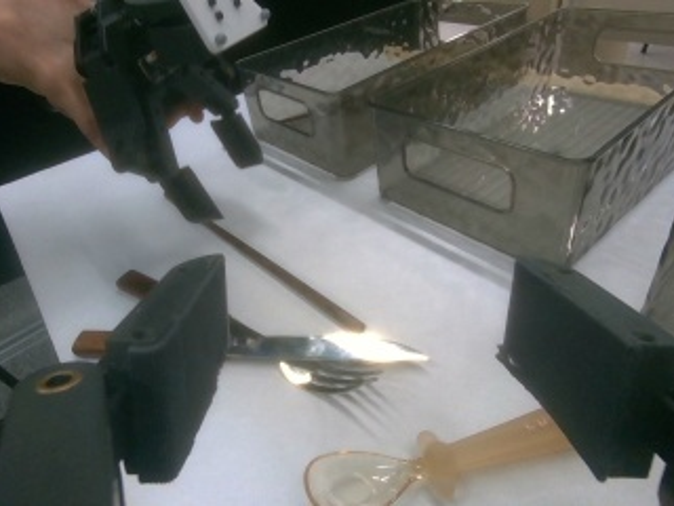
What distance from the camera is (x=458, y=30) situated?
1.733ft

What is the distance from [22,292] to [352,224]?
146.9 centimetres

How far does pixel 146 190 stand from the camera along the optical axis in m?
0.424

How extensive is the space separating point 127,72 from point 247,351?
0.161 meters

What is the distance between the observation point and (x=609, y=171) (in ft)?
0.804

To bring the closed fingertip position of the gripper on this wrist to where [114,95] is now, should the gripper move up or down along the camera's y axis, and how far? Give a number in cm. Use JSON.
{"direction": "up", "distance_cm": 9.1}

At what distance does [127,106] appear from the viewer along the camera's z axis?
245mm

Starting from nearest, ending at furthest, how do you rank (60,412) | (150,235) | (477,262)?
(60,412) → (477,262) → (150,235)

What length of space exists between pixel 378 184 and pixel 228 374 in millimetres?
201

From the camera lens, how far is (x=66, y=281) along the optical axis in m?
0.332

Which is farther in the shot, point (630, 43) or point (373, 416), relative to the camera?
point (630, 43)

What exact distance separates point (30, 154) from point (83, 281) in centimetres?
113.9

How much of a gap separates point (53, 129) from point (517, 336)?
1428 mm

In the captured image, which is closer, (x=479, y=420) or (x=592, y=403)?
(x=592, y=403)

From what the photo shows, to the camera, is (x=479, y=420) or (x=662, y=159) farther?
(x=662, y=159)

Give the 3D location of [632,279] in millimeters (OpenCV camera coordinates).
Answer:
(167, 15, 261)

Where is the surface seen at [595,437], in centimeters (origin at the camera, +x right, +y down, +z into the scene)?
(4.3, 3.1, 7.8)

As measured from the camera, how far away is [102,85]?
0.237 metres

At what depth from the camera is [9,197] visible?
45.0cm

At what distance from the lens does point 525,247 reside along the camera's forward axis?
10.74 inches

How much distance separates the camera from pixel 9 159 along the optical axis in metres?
1.197

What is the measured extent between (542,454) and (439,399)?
4.8 centimetres

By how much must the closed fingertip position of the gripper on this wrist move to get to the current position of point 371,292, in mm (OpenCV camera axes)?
(15, 17, 168)

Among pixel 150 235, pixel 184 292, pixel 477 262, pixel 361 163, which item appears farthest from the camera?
pixel 361 163

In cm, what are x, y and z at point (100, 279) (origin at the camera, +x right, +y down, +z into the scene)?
(-17.2, 1.9, 32.8)

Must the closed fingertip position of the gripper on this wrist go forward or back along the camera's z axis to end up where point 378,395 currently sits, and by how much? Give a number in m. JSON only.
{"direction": "forward", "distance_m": 0.112}

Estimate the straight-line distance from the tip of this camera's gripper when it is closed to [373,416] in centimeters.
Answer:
12.6
